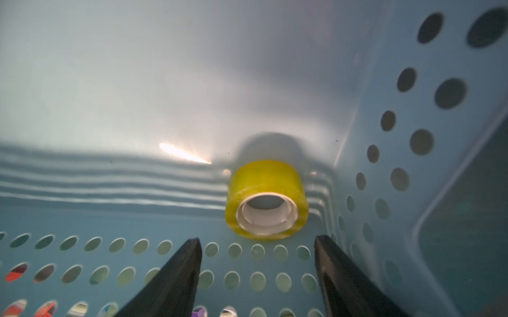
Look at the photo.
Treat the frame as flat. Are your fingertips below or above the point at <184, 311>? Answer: above
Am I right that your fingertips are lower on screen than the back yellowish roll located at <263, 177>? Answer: yes
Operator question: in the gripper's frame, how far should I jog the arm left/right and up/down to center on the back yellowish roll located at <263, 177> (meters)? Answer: 0.005 m to the right, 0.036 m up
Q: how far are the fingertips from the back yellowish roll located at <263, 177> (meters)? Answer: 0.039 m
